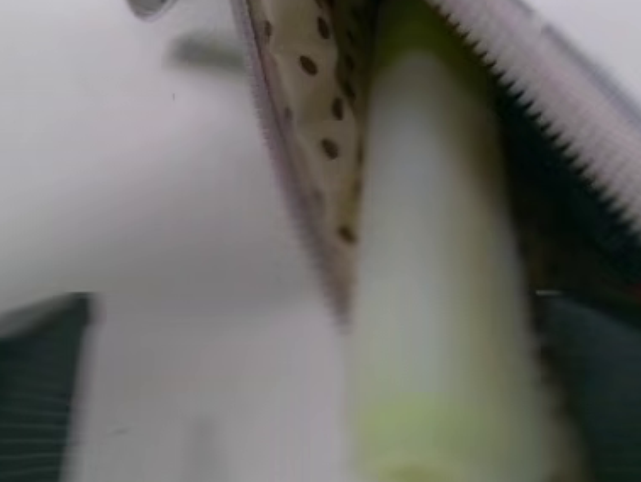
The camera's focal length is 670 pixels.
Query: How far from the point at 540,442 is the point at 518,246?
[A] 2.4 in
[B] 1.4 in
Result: B
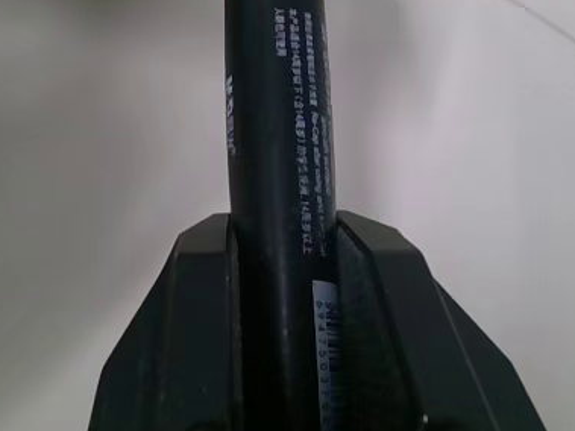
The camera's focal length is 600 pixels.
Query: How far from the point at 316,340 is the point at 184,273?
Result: 0.8 in
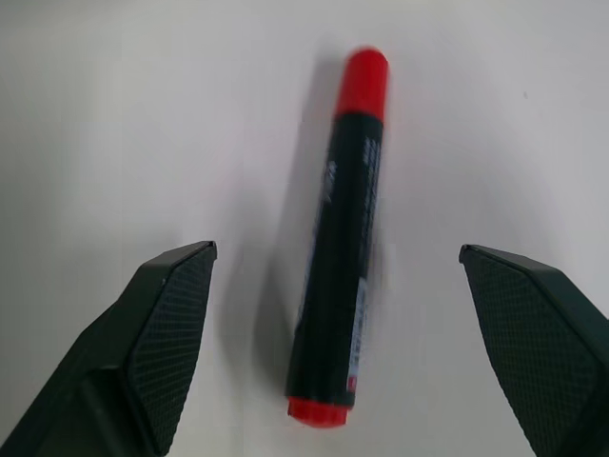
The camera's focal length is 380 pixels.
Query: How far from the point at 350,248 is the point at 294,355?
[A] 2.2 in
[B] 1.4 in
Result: B
